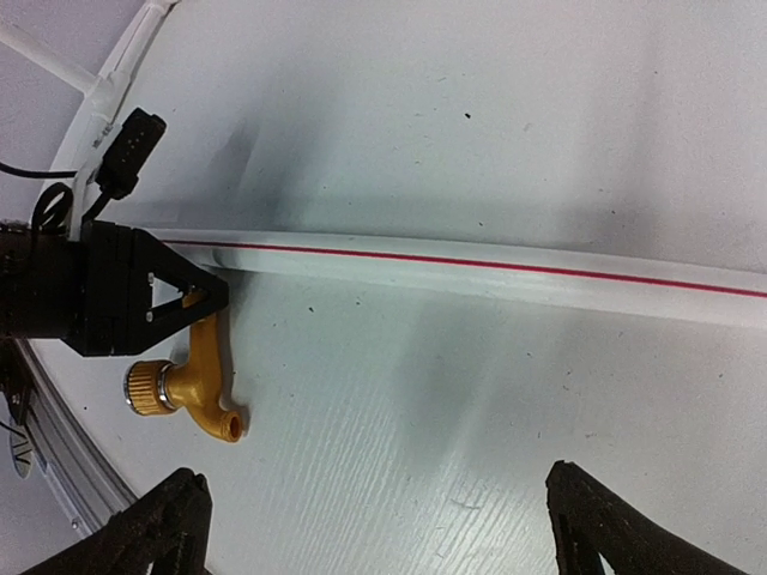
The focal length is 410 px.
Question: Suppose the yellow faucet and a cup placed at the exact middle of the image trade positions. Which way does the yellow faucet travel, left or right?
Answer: Right.

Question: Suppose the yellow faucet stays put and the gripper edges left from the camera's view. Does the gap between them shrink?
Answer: Yes.

